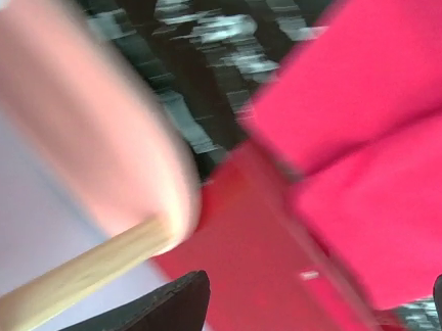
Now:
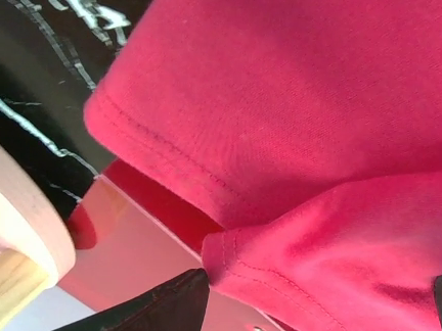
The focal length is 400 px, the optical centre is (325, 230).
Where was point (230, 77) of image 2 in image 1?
[312, 87]
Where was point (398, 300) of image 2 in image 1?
[393, 215]
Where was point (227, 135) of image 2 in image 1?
[306, 118]
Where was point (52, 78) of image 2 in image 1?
[216, 100]
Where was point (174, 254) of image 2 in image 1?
[259, 211]
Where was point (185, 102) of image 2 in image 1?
[288, 101]
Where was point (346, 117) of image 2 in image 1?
[365, 104]
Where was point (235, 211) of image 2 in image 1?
[304, 166]
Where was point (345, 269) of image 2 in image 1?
[363, 193]
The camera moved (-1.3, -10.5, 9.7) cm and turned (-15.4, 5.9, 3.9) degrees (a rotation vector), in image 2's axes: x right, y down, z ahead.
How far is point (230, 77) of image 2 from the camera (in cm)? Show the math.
Same point in image 1: (312, 87)
Lens distortion: small
With the camera's turn undone = (312, 87) rotated by (15.4, -5.9, -3.9) degrees = (250, -50)
Disparity in y = -50 - 77 = -127 px
Pixels from centre = -50 - 230 = -280 px
Depth = (focal length * move down - pixels from centre * move ahead) / disparity = (400 * (-10.5) - (-280) * 9.7) / (-127) = (-4200 - (-2716)) / (-127) = -1484 / (-127) = 11.7 cm
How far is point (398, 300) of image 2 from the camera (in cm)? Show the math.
Same point in image 1: (393, 215)
Lens distortion: small
With the camera's turn undone = (393, 215) rotated by (15.4, -5.9, -3.9) degrees = (348, 101)
Disparity in y = 101 - 300 = -199 px
Pixels from centre = 101 - 230 = -129 px
Depth = (focal length * move down - pixels from centre * move ahead) / disparity = (400 * (-10.5) - (-129) * 9.7) / (-199) = (-4200 - (-1251.3)) / (-199) = -2948.7 / (-199) = 14.8 cm
